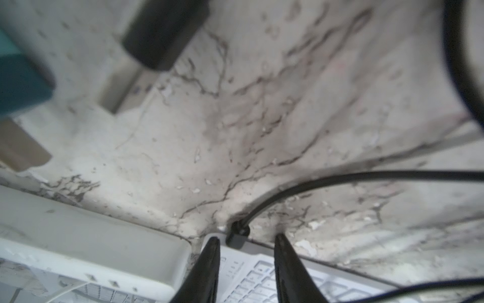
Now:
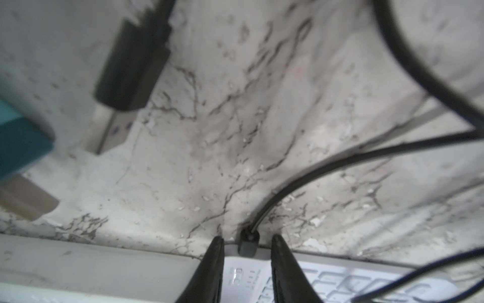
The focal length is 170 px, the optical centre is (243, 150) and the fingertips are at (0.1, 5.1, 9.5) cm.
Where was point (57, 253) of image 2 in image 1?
[39, 210]
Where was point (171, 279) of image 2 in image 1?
[157, 255]
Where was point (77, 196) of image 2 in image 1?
[70, 154]
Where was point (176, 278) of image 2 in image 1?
[161, 255]
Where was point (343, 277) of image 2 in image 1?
[322, 282]
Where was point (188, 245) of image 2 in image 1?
[179, 225]
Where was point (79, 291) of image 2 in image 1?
[59, 252]
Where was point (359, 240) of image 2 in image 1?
[350, 249]
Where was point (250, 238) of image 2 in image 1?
[241, 232]
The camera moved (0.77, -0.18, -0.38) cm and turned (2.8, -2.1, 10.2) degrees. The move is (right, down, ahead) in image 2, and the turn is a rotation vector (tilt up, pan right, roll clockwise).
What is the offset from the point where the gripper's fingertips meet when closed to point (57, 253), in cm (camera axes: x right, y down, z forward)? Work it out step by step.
Same point in image 1: (39, 210)
Lens distortion: small
Without the rotation = (39, 210) rotated by (-2.8, 2.1, -10.2) degrees = (63, 251)
Shift in x = 63 - 57 = 6 px, too small to triangulate
Estimated depth: about 10.8 cm
Right of the camera: about -11.9 cm
Down from the camera: about 6.2 cm
Offset = (right, down, depth) - fingertips = (-11.9, 6.2, 10.8) - (0.1, 5.1, 9.5) = (-12.0, 1.1, 1.3) cm
Between the fingers? no
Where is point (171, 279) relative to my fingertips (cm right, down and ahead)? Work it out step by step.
Same point in image 1: (157, 255)
Lens distortion: small, but non-square pixels can throw off triangulation
Estimated depth: about 10.4 cm
Right of the camera: about -4.4 cm
Down from the camera: about 7.4 cm
Offset = (right, down, depth) - fingertips = (-4.4, 7.4, 10.4) - (0.1, 5.1, 9.5) = (-4.5, 2.3, 0.9) cm
Between the fingers? no
